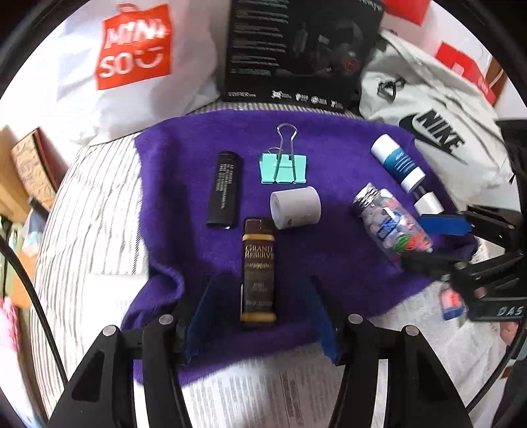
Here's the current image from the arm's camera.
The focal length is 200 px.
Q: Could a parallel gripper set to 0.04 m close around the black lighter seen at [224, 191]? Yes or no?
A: Yes
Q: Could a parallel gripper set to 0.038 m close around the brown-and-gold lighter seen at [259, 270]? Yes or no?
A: Yes
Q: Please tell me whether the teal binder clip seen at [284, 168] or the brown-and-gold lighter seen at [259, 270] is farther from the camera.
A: The teal binder clip
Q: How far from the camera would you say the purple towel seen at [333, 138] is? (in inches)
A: Around 8.6 in
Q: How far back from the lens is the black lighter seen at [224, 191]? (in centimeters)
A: Around 15.8 cm
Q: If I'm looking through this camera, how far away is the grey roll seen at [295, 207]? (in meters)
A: Around 0.139 m
